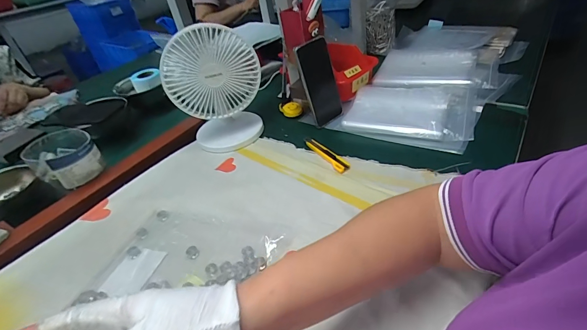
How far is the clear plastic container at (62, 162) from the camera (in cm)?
60.3
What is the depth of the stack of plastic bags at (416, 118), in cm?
66.8
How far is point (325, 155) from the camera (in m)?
0.60
